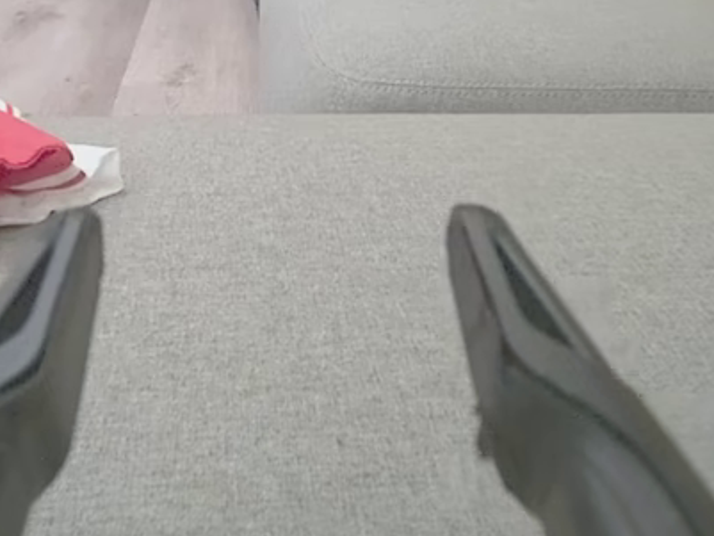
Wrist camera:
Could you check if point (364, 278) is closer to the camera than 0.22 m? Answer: no
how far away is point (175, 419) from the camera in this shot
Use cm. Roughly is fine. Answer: about 25 cm
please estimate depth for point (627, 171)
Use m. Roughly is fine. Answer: about 0.42 m
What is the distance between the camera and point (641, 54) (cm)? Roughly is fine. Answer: about 72 cm
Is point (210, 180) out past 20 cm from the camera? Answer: yes
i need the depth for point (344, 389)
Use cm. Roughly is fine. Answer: about 27 cm
